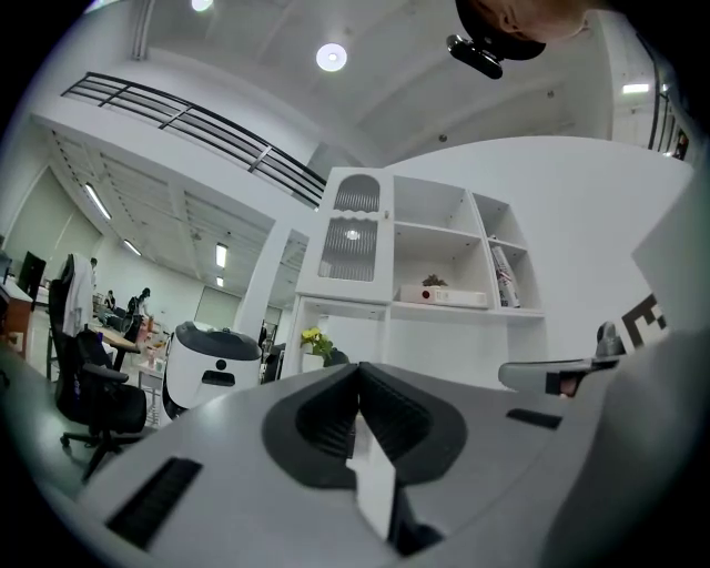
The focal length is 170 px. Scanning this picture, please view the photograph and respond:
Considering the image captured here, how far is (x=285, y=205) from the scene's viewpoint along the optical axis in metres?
1.931

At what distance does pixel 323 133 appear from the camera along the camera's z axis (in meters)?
2.807

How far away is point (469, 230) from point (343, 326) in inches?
54.29

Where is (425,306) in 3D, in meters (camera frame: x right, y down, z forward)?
(0.212, 0.072, 0.500)

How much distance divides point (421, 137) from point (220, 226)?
187.62 inches

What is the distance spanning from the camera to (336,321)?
178.4 cm

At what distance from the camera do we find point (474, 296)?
19.54 inches

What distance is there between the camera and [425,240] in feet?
2.227

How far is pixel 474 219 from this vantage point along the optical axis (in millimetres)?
652

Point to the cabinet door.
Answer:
[352,235]

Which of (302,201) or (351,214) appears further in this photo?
(302,201)

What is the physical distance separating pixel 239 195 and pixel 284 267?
206.0cm

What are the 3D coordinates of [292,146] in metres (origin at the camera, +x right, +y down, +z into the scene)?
(-1.181, -2.498, 2.454)

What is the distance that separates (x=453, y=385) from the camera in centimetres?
6.8

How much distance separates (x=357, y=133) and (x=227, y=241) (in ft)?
12.220

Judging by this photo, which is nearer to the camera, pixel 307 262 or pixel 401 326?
pixel 307 262

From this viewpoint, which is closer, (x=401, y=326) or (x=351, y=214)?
(x=351, y=214)

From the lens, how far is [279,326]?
6253mm
